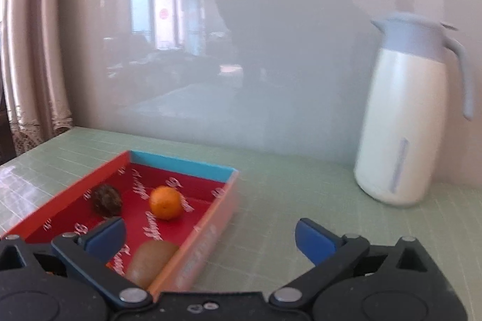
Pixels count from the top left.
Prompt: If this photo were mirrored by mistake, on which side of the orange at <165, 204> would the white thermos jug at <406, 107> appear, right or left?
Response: left

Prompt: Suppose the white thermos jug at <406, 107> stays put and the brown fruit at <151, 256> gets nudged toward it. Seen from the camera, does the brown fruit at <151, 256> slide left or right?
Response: right

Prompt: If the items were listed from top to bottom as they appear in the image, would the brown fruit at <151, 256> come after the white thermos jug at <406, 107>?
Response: yes

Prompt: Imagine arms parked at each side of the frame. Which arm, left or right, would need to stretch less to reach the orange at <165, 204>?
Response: left

